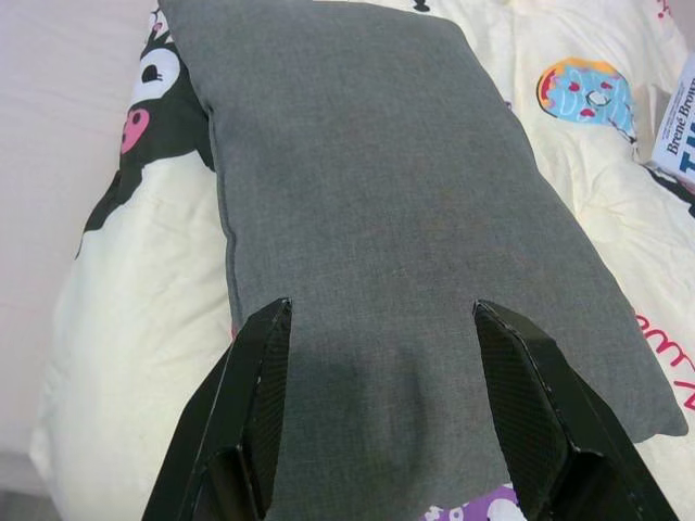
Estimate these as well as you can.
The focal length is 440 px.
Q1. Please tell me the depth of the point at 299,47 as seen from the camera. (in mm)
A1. 319 mm

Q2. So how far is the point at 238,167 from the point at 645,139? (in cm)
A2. 47.3 cm

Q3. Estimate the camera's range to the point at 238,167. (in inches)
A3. 11.2 in

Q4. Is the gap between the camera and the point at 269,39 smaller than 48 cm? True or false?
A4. True

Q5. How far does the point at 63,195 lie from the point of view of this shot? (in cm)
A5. 34.9 cm

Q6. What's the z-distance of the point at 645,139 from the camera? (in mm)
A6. 505 mm

